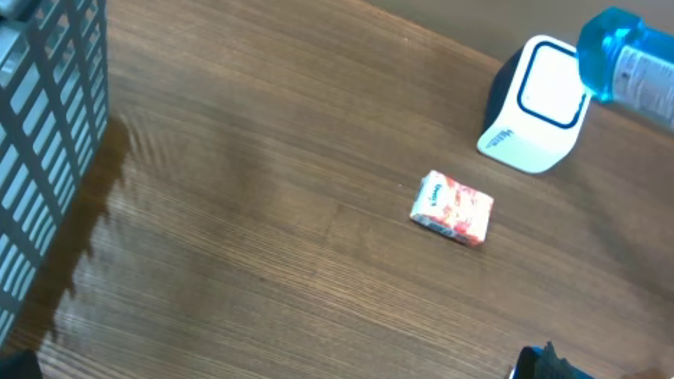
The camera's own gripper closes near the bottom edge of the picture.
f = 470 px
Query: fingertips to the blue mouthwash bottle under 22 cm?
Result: nope
